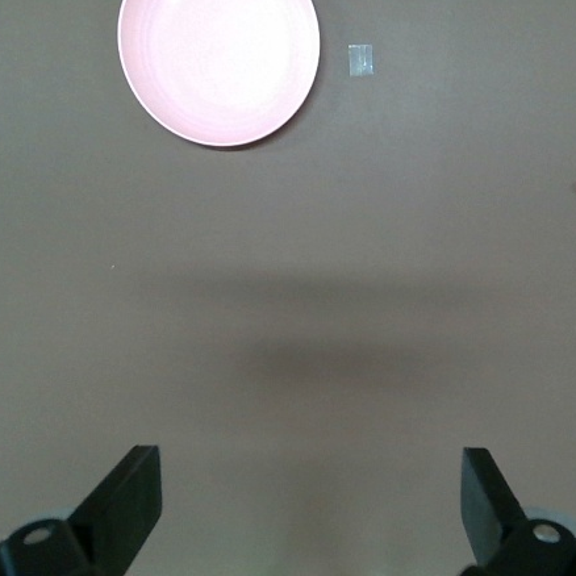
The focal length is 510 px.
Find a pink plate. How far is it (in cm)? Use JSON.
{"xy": [218, 36], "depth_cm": 51.2}
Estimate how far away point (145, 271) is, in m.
0.565
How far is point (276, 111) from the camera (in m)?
0.520
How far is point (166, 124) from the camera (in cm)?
51.1
